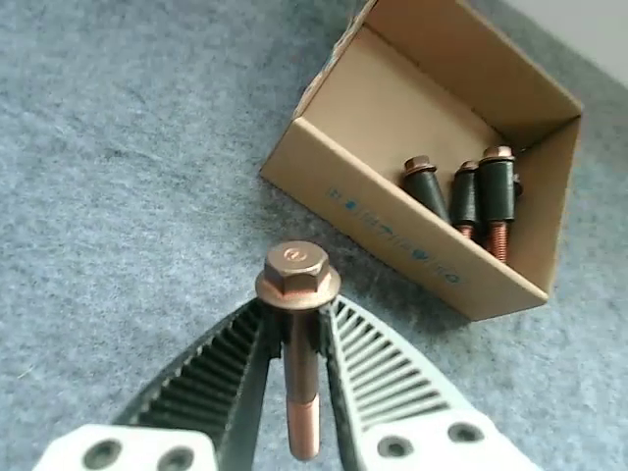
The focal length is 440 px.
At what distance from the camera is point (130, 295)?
0.616ft

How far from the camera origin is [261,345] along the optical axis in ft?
0.35

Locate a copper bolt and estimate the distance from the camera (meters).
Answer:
(299, 335), 0.115 meters

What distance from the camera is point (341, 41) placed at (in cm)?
21.6

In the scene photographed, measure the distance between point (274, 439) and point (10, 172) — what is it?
0.520ft

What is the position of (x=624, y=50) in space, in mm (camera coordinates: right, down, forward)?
(282, -169, 400)

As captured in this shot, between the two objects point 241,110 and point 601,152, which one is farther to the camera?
point 601,152

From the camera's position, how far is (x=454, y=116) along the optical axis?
30.7 cm

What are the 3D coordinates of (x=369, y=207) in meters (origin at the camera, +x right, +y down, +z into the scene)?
(0.026, -0.014, 0.210)

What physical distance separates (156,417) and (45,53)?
0.20 metres

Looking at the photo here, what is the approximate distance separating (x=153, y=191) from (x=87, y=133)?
39 millimetres

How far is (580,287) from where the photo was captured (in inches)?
11.86

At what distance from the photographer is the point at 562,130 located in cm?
29.6

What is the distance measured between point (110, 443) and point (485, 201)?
0.777 feet

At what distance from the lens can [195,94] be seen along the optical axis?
0.23 m

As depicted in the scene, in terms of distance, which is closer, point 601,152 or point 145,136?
point 145,136

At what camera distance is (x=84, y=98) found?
0.687 feet

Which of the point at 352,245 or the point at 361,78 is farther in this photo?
the point at 361,78
